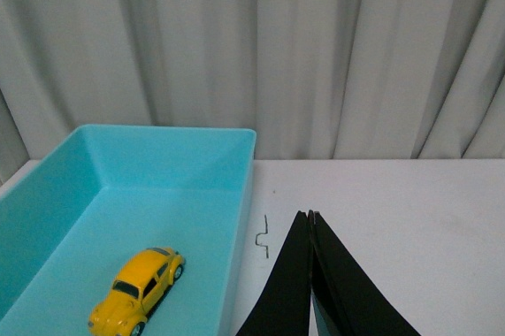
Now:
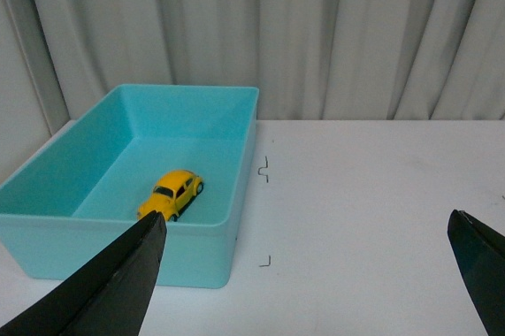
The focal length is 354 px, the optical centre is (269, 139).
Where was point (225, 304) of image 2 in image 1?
hidden
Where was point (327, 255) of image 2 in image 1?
hidden
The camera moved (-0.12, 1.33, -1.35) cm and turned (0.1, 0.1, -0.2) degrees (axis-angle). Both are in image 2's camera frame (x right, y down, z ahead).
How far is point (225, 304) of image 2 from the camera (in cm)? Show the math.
Match in image 1: hidden, so can't triangulate
Depth by eye ≈ 35.6 cm
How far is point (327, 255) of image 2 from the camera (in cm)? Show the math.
Match in image 1: hidden, so can't triangulate
Depth by eye ≈ 41.1 cm
